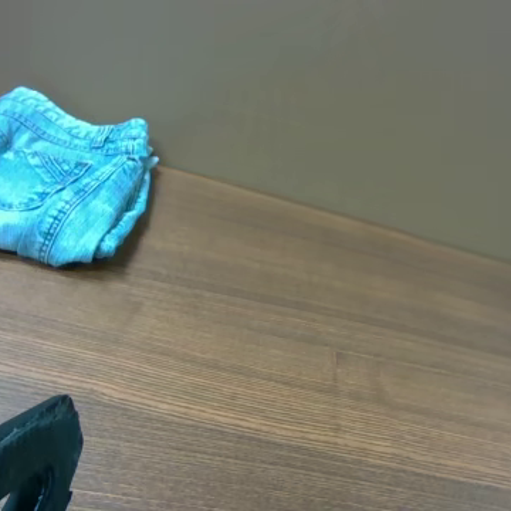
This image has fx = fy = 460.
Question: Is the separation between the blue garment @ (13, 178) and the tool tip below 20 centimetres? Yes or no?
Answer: No

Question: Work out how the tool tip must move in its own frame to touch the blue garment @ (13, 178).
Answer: 27.3 centimetres left / 4.9 centimetres down / 34.2 centimetres forward

